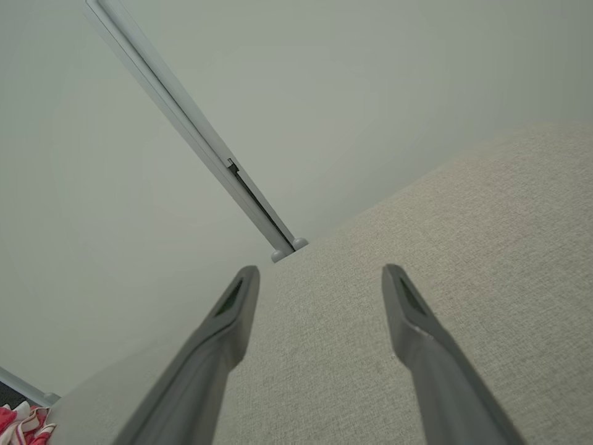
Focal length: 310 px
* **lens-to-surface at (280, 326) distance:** 32.6 cm
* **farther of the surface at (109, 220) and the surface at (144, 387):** The surface at (109, 220)
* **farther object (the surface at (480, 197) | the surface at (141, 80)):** The surface at (141, 80)
